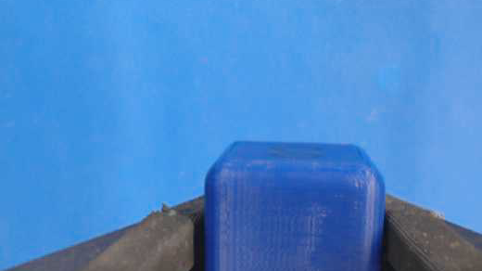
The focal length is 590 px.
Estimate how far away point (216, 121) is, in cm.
30.2
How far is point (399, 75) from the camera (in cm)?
29.8
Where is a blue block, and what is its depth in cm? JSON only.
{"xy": [292, 242], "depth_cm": 12.2}
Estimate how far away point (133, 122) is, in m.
0.30
